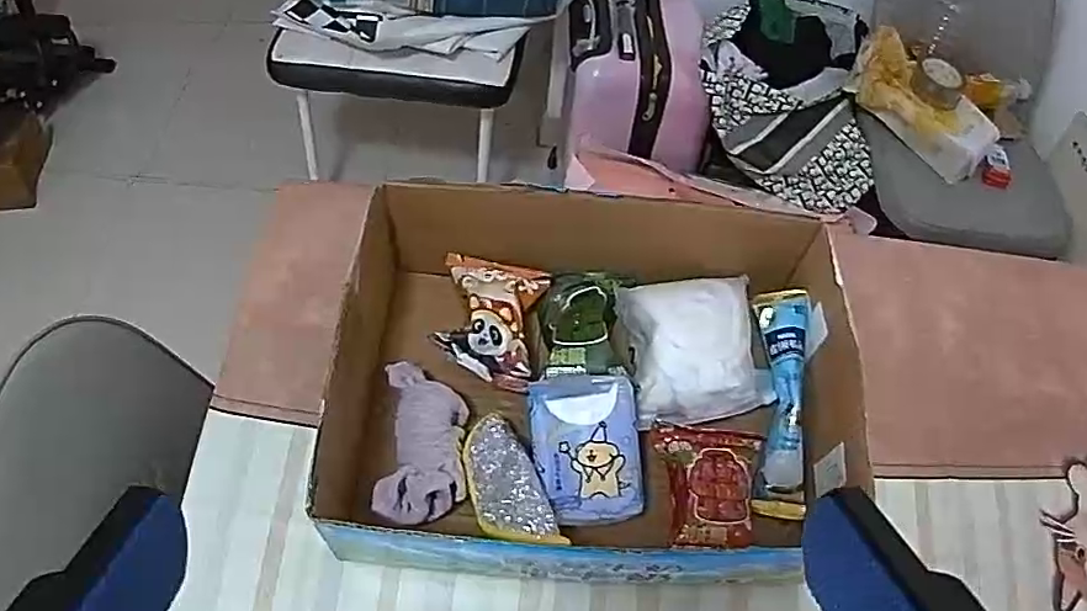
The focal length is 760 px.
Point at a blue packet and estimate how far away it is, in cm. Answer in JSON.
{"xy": [584, 442], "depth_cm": 48.8}
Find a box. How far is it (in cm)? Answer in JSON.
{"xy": [3, 181], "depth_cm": 153.5}
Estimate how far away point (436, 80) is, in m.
1.205
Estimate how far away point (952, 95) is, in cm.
107.1
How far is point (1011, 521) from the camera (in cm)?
49.5
